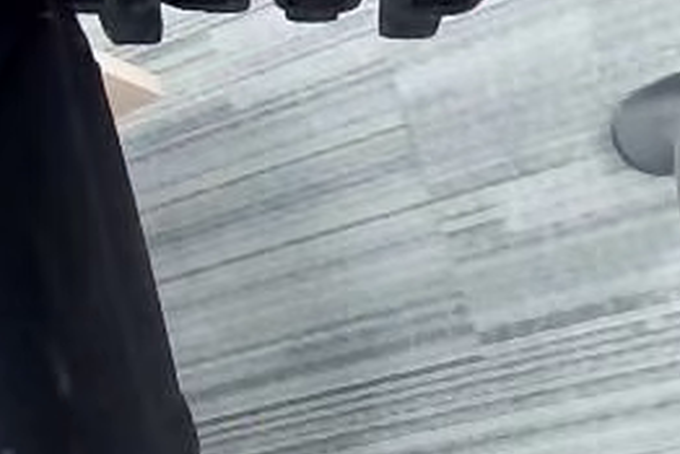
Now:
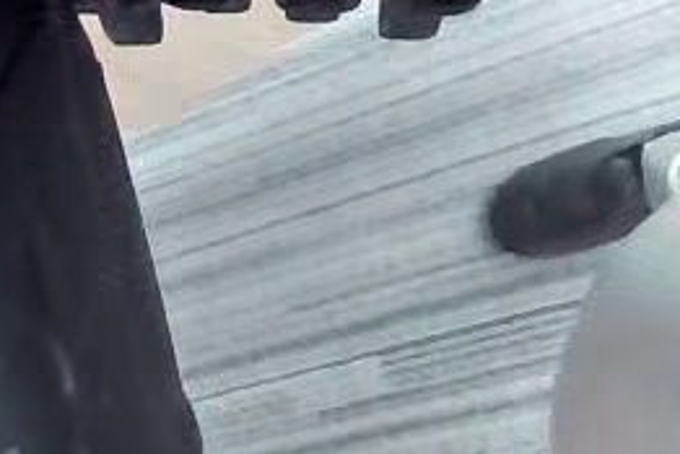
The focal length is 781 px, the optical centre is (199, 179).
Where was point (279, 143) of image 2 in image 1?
hidden
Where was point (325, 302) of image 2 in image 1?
hidden
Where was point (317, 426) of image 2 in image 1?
out of view
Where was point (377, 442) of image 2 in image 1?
out of view
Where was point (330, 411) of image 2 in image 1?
out of view
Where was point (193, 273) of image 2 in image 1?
out of view
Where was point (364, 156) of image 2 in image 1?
hidden
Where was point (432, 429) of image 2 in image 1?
out of view
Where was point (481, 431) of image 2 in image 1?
out of view
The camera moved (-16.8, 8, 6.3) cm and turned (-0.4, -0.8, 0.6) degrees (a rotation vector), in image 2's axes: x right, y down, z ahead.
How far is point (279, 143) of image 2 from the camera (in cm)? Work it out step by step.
In image 1: hidden, so can't triangulate
Depth by eye ≈ 63.8 cm
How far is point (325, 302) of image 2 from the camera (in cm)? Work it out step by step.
In image 1: hidden, so can't triangulate
Depth by eye ≈ 61.3 cm
